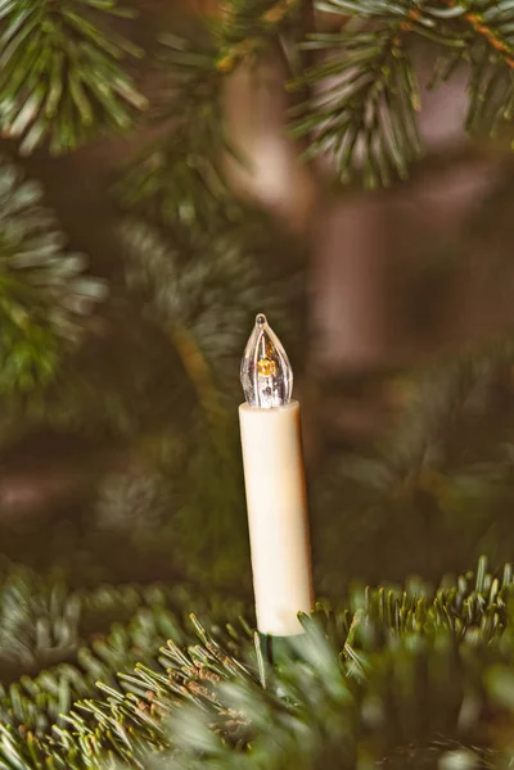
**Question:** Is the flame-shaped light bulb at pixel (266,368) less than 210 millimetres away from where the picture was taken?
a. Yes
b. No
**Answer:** b.

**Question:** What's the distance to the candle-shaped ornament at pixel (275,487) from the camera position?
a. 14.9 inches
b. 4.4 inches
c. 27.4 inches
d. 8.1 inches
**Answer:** a.

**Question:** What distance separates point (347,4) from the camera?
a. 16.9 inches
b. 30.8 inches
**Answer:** a.

